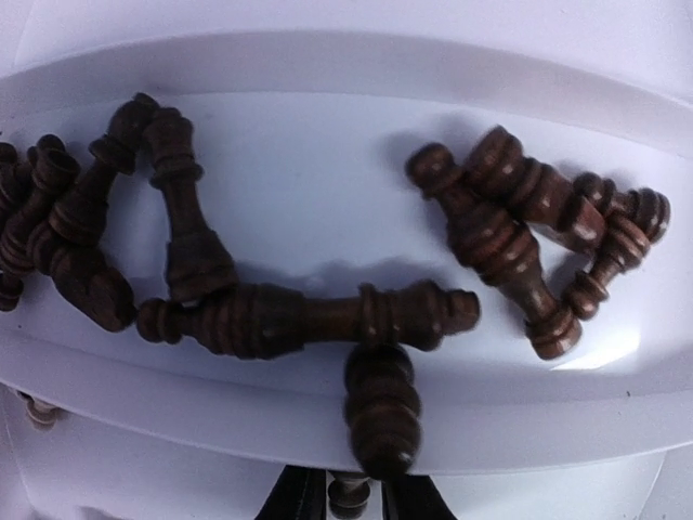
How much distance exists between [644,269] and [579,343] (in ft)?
0.10

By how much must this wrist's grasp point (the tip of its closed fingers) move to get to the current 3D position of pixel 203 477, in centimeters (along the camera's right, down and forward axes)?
(-4.5, 1.5, 0.4)

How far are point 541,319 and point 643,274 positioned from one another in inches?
1.68

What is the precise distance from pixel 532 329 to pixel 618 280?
1.36 inches

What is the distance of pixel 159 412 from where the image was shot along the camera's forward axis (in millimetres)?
75

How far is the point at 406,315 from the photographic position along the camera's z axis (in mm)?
80

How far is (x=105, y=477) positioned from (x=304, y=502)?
0.296 feet

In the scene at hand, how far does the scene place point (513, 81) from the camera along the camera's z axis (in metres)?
0.09

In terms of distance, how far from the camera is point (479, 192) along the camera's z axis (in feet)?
0.26

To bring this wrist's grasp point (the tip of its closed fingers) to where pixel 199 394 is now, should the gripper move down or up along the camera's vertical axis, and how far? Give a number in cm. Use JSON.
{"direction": "up", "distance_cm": 1.7}

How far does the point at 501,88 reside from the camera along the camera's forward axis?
0.09m

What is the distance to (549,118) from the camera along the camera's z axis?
0.09m

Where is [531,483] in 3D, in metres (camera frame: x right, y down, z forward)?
(0.056, 0.068, 0.094)

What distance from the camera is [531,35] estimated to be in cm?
8.6

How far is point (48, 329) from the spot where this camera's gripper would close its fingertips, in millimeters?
104

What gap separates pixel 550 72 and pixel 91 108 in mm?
135

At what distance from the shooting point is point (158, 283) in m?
0.09

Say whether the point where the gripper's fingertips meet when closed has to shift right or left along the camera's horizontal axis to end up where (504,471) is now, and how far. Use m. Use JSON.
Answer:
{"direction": "right", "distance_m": 0.030}

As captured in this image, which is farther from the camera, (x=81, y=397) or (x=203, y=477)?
(x=203, y=477)

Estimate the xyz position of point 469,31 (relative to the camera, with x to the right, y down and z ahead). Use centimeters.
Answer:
(3.3, -6.1, 8.7)

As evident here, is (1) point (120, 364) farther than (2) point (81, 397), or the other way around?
(1) point (120, 364)

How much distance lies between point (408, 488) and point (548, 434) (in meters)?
0.04

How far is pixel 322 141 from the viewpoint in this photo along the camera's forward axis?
91mm

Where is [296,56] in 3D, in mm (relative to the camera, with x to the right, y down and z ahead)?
(-13, -52, 88)
